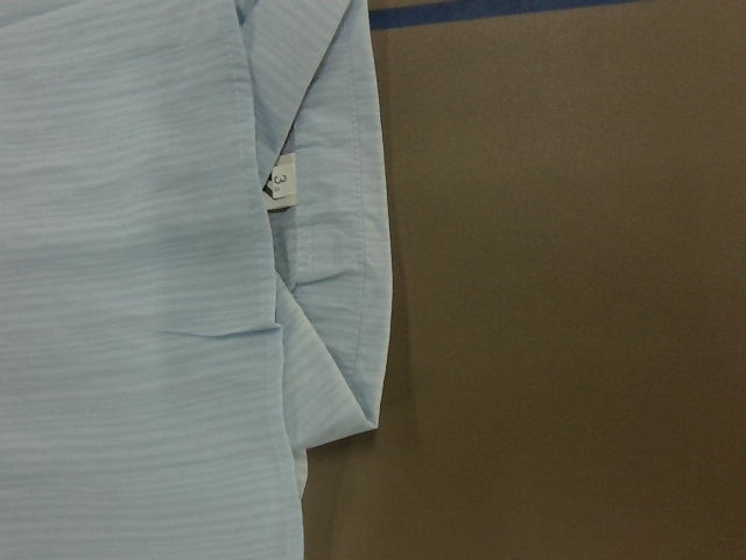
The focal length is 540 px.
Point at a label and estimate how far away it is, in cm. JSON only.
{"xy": [281, 180], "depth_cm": 24.8}
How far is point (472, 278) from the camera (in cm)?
23.4
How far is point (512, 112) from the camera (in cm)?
23.9
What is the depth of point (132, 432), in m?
0.245
